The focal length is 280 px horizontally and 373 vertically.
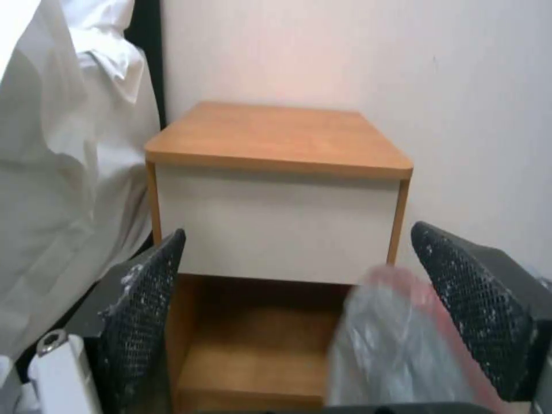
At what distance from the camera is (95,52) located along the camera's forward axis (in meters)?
0.426

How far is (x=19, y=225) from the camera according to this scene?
0.724 ft

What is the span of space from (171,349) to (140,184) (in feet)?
0.806

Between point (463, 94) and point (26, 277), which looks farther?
point (463, 94)

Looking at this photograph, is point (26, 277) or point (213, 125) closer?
point (26, 277)

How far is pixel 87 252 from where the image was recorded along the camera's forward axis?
0.369m

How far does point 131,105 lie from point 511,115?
89.3 centimetres

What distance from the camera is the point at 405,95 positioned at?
0.701m

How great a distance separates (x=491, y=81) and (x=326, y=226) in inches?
22.56

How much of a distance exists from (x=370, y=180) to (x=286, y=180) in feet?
0.425

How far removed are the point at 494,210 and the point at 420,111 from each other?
1.102ft

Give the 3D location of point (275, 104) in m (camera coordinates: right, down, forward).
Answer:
(-0.001, -0.204, 0.709)

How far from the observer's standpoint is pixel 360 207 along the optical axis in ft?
1.452

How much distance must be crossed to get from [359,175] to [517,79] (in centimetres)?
58.4

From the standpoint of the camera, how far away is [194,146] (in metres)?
0.434

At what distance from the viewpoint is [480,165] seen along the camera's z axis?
758 mm

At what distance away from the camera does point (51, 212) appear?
0.808 ft

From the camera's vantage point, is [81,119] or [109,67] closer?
[81,119]

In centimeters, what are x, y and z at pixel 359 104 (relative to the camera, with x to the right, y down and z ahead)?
(21.2, -20.5, 71.0)

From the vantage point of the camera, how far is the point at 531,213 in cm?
80.4

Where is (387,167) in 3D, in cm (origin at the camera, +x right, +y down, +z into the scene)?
(16.5, -5.0, 41.4)

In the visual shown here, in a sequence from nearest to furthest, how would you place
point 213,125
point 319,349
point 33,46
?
point 33,46
point 213,125
point 319,349

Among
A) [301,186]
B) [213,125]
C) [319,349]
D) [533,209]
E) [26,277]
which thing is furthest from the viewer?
[533,209]
